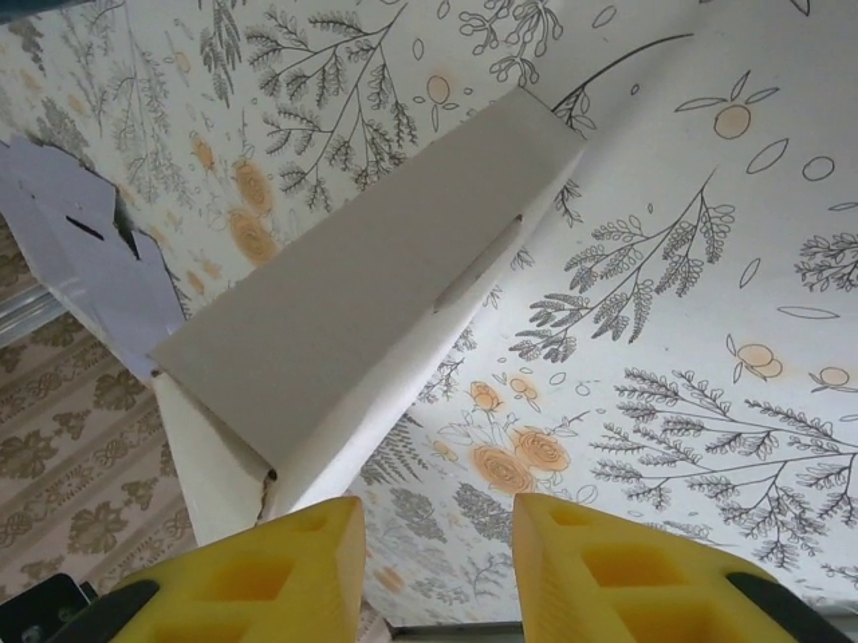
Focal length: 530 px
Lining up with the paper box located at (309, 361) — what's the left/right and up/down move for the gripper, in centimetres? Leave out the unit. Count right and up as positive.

-2.3, +2.5

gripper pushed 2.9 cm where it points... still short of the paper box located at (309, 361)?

No.

